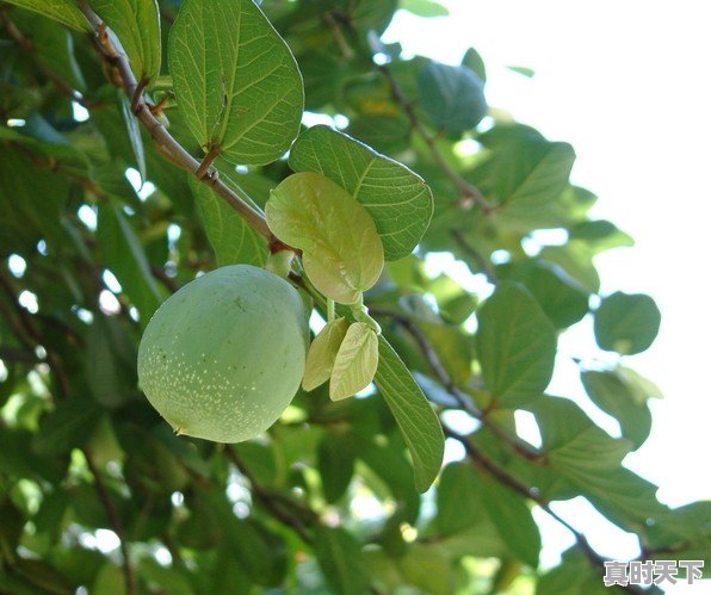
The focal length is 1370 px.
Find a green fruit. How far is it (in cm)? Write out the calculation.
Location: (226, 353)
Opposite edges: (171, 425), (283, 279)
Size in the image = sqrt((283 - 171)**2 + (425 - 279)**2) = 184 px
Physical size ~ 5.6 cm
Depth = focal length * physical size / size in the image = 1370 * 5.6 / 184 = 41.7 cm
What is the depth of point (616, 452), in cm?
61.6
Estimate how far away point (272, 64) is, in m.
0.446
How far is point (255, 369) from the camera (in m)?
0.417
